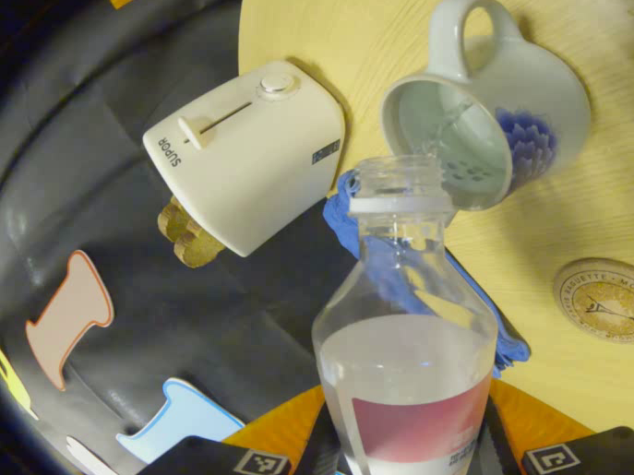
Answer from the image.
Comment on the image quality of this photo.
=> Slightly soft and grainy, with dark corners.
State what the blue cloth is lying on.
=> The blue cloth is lying on the light wooden table, partly behind the bottle.
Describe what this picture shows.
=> A gripper holds a clear plastic bottle up to the mouth of a white mug with a blue flower design, with a cream toaster, a blue cloth and a round coaster nearby.
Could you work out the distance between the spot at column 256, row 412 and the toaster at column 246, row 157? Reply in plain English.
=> Best guess: 42.6 cm.
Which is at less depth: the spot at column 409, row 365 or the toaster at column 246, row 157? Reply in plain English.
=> The spot at column 409, row 365, by the look of it.
